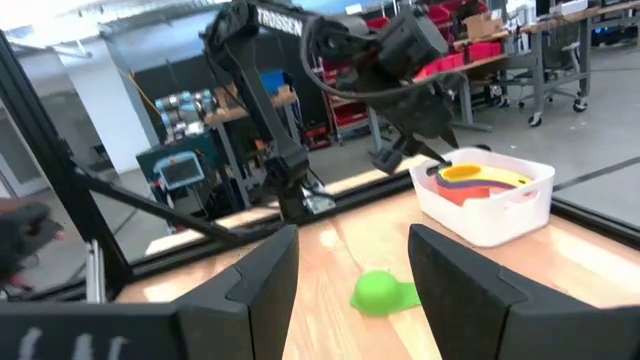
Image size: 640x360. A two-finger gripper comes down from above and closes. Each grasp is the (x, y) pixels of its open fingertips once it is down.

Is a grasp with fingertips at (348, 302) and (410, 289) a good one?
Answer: Yes

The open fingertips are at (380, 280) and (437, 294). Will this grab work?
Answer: No

